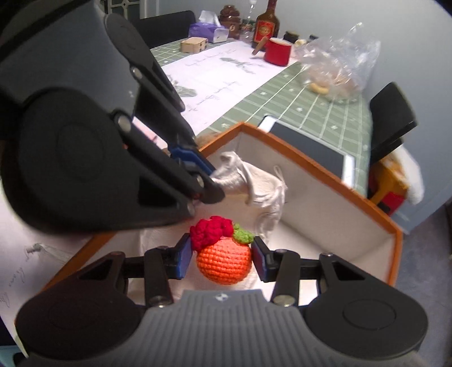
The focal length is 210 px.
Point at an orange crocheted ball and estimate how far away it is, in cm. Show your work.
Pixel: (225, 261)
Edges: (204, 275), (249, 247)
Apparent size = √((249 - 204)² + (275 - 247)²) = 53 px
True size ≈ 3.5 cm
Depth = focal length · true size / apparent size = 210 · 3.5 / 53 = 13.9 cm
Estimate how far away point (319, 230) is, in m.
0.229
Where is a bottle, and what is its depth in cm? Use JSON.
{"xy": [267, 23], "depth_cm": 61.8}
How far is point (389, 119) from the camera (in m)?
0.427
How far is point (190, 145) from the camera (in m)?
0.134
